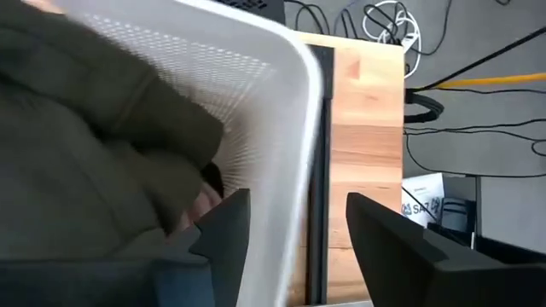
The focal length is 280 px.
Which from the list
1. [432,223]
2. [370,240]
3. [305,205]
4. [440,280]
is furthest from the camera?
[432,223]

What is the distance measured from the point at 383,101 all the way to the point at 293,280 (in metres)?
0.247

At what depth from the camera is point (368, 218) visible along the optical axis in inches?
3.41

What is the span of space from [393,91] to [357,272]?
9.16 inches

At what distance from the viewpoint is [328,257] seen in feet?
1.062

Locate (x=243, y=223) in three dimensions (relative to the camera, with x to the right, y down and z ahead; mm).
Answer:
(-10, 22, 88)

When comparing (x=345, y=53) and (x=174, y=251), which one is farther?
(x=345, y=53)

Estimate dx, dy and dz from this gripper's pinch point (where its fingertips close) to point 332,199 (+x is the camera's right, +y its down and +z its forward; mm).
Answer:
(59, 34, 224)

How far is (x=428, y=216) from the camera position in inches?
39.65

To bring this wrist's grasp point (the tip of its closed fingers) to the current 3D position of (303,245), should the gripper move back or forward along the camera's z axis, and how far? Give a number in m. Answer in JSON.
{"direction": "forward", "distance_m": 0.213}

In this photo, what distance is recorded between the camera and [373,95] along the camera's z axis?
1.156 ft

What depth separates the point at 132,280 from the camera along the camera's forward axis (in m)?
0.035

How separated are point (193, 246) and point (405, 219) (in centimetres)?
5.9

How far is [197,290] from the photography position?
0.169 feet

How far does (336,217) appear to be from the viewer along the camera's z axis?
33.4cm

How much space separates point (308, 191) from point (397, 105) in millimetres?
166

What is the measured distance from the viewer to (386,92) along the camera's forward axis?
1.173 feet

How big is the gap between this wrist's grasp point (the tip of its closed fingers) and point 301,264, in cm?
23.7

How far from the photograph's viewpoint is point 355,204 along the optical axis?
97mm

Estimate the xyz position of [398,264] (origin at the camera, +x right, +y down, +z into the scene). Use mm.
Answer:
(32, 28, 71)

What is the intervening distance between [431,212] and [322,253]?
0.870 metres

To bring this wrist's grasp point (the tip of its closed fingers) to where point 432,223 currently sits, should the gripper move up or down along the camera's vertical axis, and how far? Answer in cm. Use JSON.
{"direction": "down", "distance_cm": 23.1}

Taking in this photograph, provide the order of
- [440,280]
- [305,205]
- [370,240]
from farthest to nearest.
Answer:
[305,205] > [370,240] > [440,280]

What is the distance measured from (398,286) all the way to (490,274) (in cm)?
3.0

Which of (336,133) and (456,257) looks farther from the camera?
(336,133)

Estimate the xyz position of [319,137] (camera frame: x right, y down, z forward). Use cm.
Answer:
(5.2, -2.0, 32.5)
